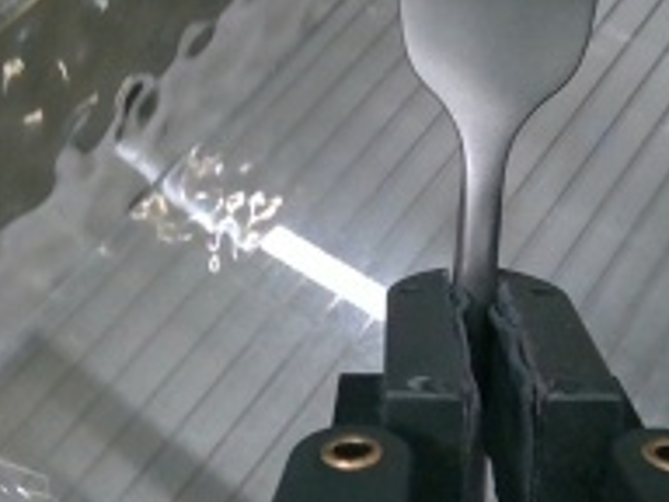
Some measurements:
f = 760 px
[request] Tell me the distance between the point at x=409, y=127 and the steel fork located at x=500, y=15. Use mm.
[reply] 114
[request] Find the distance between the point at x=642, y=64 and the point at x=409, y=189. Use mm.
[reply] 79
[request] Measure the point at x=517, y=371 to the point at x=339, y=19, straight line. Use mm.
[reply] 168
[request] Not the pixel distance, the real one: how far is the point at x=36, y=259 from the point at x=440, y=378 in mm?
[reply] 134
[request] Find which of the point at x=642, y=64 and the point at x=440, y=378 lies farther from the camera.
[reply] point at x=642, y=64
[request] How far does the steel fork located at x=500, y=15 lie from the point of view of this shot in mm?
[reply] 95
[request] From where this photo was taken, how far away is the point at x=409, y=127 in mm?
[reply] 209
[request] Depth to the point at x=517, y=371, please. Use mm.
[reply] 81
